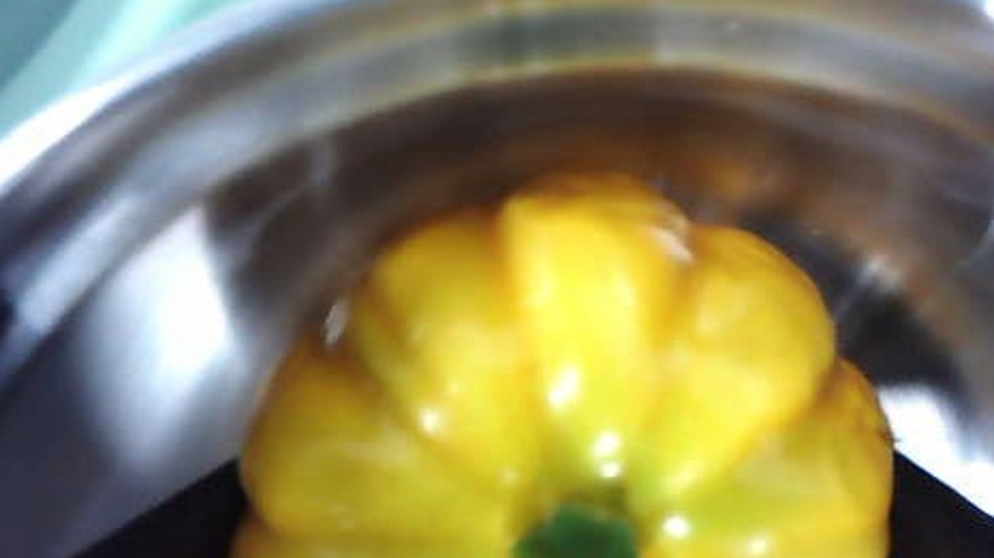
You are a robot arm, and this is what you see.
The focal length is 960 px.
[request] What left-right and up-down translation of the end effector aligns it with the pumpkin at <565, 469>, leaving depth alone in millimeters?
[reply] left: 1 / up: 18
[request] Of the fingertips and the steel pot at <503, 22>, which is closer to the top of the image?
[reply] the steel pot at <503, 22>
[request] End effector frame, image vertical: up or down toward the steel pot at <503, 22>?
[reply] up
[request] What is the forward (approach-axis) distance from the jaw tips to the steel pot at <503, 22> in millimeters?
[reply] 9
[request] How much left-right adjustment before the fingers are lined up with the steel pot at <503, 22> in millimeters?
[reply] left: 7
